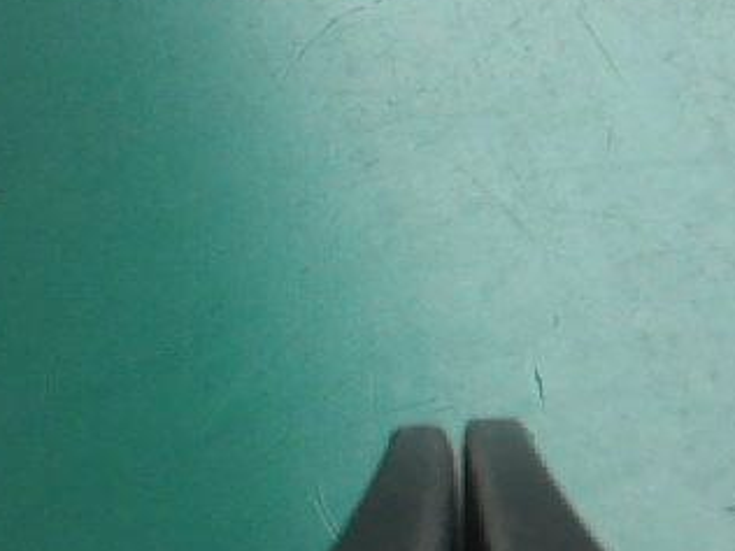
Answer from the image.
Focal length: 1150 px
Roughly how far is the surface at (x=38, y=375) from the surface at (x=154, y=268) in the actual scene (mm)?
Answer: About 37 millimetres, straight-line.
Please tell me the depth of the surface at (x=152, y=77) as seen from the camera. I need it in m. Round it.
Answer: About 0.32 metres.
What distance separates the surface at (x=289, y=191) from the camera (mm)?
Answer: It's about 294 millimetres away.
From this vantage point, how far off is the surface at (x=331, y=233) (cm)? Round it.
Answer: About 29 centimetres.
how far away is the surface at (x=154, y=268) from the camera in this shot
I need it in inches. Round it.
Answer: About 11 inches.
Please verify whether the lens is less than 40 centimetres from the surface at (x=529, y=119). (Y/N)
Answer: Y
